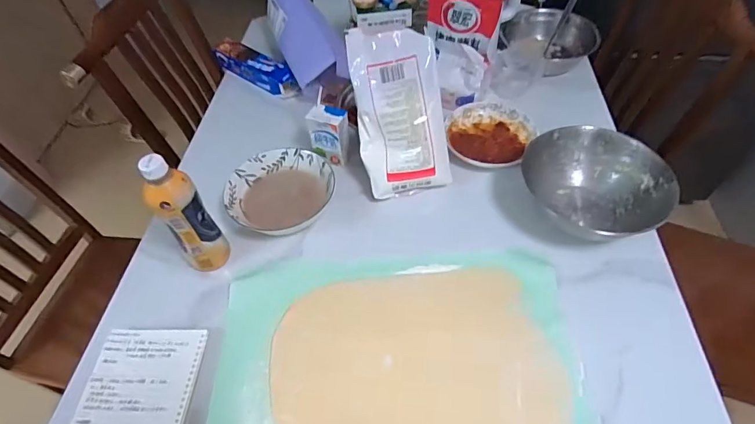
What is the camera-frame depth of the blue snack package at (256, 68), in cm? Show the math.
Edge pixels: (215, 47), (300, 91)
Actual span across the line of sight: about 21.3 cm
Span in the image = sqrt((300 - 215)^2 + (91 - 47)^2) = 96 px
Focal length: about 430 px
Depth = focal length * actual span / span in the image = 430 * 21.3 / 96 = 95.4 cm
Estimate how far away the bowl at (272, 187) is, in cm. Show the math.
Edge pixels: (223, 190), (334, 190)
Actual span across the line of sight: about 19.0 cm
Span in the image = 334 - 223 = 111 px
Depth = focal length * actual span / span in the image = 430 * 19.0 / 111 = 73.6 cm
